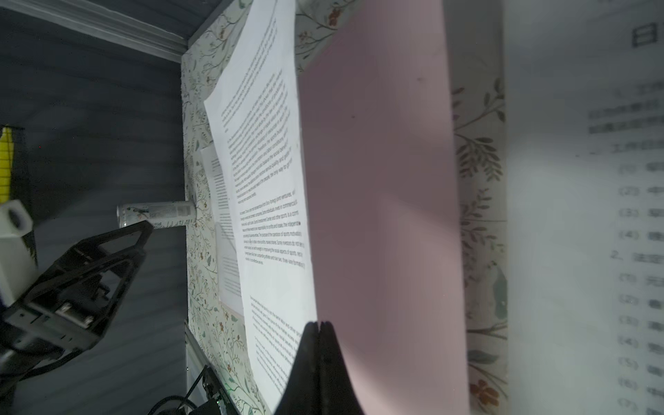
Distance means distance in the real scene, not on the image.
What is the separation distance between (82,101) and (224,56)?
0.375 metres

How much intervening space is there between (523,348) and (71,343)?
35.9cm

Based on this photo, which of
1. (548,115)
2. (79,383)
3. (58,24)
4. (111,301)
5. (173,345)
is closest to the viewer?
(548,115)

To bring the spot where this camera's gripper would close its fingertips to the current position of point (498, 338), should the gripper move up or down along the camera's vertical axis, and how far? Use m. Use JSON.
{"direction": "down", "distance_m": 0.032}

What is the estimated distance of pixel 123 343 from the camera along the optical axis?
24.55 inches

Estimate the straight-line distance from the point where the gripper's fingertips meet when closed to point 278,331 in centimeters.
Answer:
10.8

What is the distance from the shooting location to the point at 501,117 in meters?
0.143

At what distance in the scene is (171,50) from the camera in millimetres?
605

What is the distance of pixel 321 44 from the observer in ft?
0.814

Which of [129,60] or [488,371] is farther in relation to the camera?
[129,60]

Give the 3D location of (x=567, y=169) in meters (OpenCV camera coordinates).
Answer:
(0.132, -0.016, 0.124)

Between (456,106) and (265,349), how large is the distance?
23.9 cm

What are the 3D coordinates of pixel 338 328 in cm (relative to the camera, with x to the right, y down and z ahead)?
(1.6, 10.9, 21.5)

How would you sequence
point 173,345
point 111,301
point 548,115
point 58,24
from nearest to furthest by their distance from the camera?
point 548,115 → point 111,301 → point 58,24 → point 173,345

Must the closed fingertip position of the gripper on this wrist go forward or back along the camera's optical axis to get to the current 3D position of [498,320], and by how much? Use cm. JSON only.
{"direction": "forward", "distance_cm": 5.6}

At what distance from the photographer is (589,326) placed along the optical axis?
0.400ft

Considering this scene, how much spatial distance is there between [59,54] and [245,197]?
620 millimetres

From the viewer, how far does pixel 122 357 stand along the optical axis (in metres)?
0.626

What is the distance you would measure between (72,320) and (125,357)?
0.605 meters

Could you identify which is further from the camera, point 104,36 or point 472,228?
point 104,36

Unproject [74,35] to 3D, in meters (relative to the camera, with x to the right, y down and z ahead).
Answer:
(-0.526, -0.335, 0.498)

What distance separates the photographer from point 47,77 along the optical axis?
1.569 ft

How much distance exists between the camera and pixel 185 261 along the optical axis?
70.4 cm

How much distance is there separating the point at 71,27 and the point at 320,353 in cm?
77.9

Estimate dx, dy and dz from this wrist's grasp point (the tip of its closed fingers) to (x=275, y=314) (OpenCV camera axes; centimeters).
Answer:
(-3.5, 3.5, 9.4)

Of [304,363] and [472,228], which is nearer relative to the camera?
[304,363]

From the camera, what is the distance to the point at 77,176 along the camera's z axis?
525 mm
